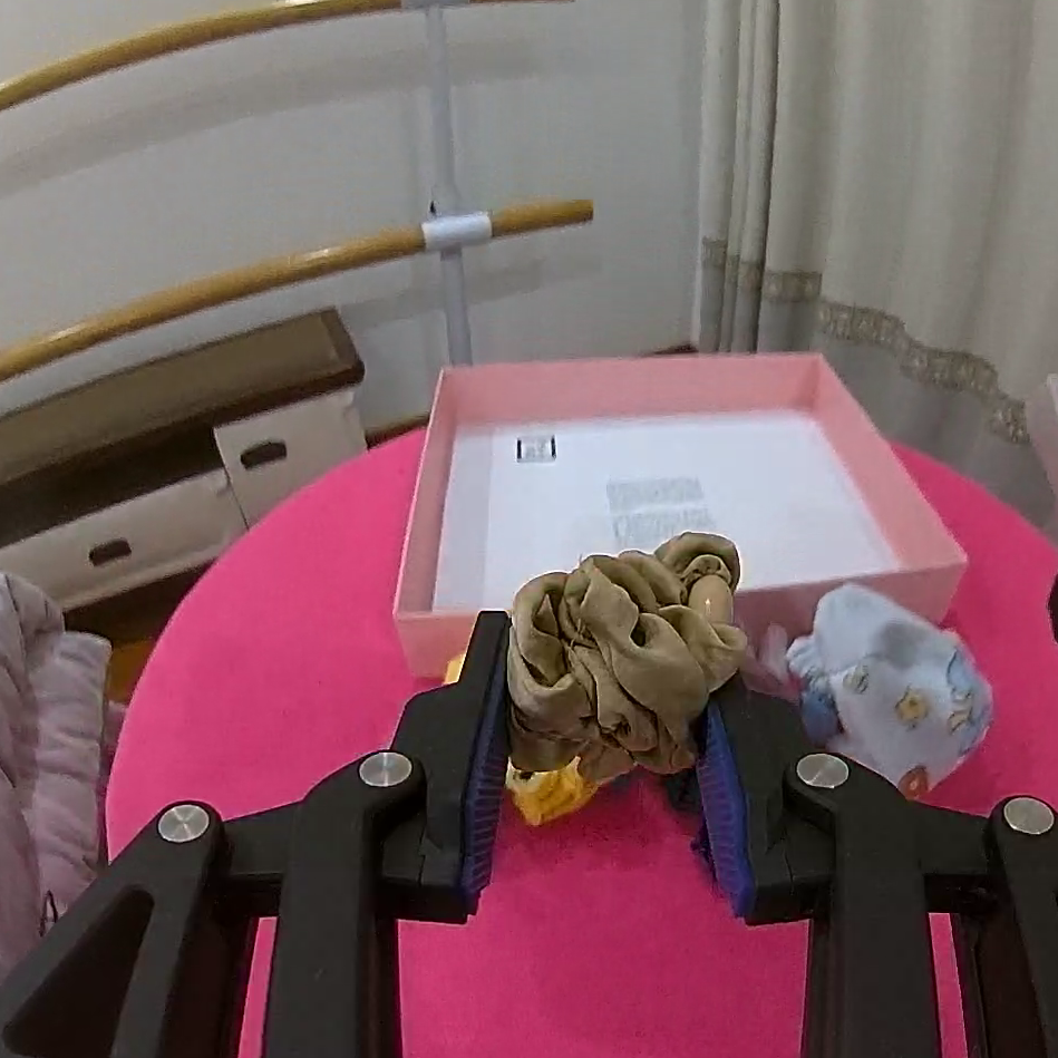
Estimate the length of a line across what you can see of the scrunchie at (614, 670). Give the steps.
Actual span ≈ 3.5 cm
Edge pixels: (507, 662), (746, 653)
Apparent span = √((746 − 507)² + (662 − 653)²) = 239 px
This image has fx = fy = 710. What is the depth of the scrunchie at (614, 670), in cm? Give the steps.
Distance = focal length × actual span ÷ apparent span = 710 × 3.5 ÷ 239 = 10.4 cm
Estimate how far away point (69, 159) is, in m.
1.03
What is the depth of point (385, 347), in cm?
164.8
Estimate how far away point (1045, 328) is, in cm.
102.4
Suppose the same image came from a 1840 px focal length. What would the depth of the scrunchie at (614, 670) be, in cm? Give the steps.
Distance = focal length × actual span ÷ apparent span = 1840 × 3.5 ÷ 239 = 26.9 cm
